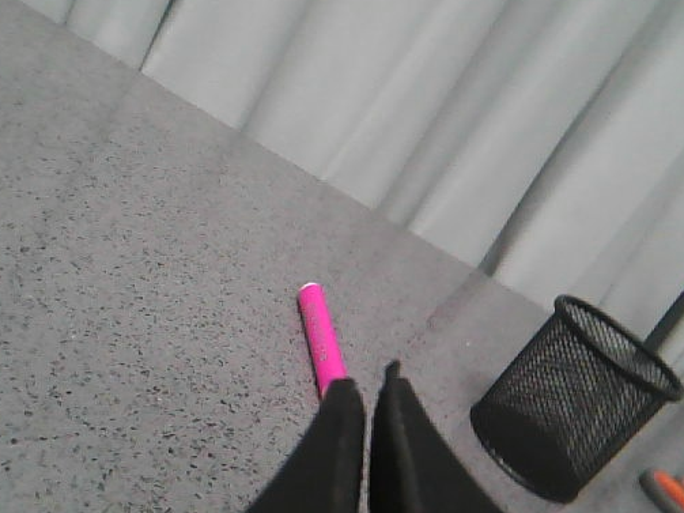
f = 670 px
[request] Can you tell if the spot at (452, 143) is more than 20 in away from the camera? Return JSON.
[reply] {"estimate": true}
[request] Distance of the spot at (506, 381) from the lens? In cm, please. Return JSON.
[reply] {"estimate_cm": 41.3}
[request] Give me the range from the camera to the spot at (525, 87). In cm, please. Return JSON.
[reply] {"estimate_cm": 63.3}
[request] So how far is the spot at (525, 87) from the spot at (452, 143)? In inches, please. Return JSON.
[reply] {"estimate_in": 3.6}
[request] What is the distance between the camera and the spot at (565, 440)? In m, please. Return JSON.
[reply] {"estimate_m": 0.384}
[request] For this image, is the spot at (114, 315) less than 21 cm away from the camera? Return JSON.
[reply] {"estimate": false}
